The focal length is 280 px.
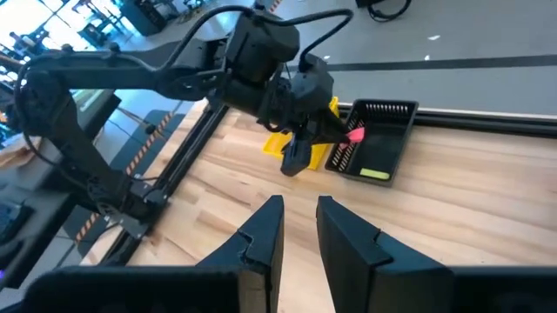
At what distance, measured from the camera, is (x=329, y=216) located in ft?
0.29

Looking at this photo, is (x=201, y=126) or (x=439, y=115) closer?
(x=439, y=115)

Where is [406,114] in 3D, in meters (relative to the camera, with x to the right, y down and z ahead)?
(0.224, -0.077, 0.484)

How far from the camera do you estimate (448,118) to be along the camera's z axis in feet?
1.51

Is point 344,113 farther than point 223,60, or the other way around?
point 344,113

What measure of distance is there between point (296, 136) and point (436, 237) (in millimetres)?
242

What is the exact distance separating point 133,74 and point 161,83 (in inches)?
1.60

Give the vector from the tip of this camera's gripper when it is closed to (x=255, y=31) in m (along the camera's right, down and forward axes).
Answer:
(-0.033, -0.160, 0.204)

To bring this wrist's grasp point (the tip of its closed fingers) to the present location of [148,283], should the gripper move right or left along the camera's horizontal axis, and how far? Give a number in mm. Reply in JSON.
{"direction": "left", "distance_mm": 26}

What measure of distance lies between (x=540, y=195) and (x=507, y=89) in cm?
137.3

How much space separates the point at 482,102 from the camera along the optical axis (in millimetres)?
1418

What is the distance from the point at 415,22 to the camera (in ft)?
6.44

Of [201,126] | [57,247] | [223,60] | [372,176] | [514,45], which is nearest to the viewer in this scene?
[223,60]

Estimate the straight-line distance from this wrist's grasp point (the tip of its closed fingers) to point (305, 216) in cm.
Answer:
41.3

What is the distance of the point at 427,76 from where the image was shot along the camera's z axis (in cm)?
166.8

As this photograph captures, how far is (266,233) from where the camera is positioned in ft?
0.24

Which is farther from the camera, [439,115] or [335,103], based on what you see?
[335,103]

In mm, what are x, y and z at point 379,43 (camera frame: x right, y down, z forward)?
(749, -827, 2019)

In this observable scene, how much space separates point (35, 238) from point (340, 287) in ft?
3.59

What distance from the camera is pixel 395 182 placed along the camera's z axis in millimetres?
464

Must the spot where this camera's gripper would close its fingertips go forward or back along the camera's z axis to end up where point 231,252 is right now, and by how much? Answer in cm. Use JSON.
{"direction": "back", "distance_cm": 4.6}

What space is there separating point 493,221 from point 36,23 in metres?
5.79

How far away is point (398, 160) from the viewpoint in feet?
1.46

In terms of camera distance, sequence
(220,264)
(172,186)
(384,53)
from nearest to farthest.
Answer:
(220,264) < (172,186) < (384,53)

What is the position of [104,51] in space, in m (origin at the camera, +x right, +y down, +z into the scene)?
(-0.232, -0.146, 0.380)

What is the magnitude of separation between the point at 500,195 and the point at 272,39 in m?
0.37

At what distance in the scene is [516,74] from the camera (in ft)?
4.63
